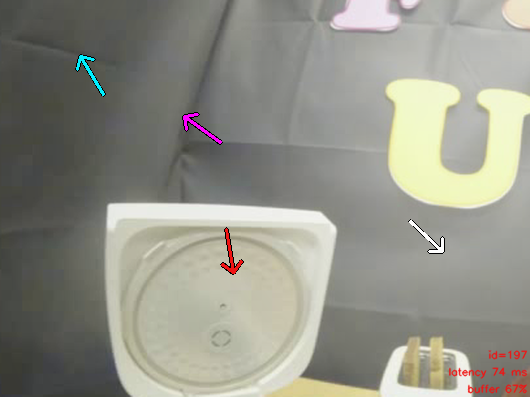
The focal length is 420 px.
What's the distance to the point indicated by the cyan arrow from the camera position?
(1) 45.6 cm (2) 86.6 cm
(2)
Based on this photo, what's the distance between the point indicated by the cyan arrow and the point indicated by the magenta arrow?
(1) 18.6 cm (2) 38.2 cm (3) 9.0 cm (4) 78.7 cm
(2)
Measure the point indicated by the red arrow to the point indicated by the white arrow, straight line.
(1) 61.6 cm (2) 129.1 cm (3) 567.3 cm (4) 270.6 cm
(1)
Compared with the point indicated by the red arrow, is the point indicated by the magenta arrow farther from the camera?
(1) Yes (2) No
(1)
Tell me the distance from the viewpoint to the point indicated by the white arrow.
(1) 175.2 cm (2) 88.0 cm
(2)
